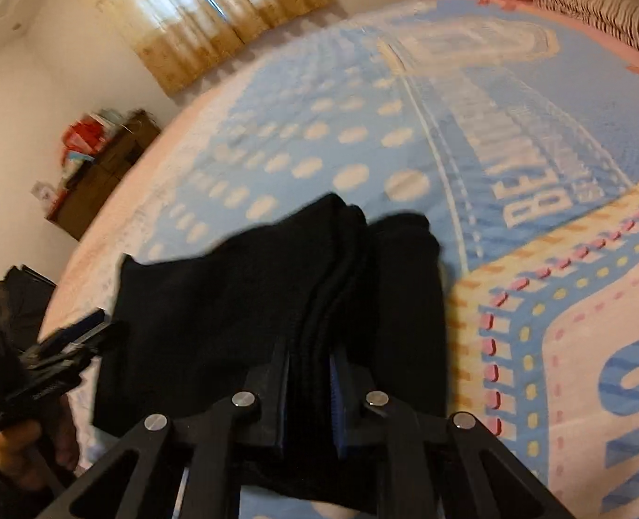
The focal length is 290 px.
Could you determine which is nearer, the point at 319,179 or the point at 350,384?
the point at 350,384

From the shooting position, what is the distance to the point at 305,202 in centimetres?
22.6

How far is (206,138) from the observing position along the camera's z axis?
524mm

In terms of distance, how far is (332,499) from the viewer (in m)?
0.087

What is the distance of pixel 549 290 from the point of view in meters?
0.101

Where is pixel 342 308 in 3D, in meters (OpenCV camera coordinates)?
(0.009, 0.020, 0.115)

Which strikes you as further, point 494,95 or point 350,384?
point 494,95

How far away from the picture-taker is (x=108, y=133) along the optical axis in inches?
72.65

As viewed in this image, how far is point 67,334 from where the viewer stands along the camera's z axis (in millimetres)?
198

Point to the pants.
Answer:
(283, 284)

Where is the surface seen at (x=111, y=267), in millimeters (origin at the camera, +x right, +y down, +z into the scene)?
(-340, 10, 381)

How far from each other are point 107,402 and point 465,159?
34.3 centimetres

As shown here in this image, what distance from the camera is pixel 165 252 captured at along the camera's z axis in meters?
0.304

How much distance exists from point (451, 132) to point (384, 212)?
9.6 cm

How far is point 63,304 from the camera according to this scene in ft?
1.387

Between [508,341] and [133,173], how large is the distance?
3.501 feet

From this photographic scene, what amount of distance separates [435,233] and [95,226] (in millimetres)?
891
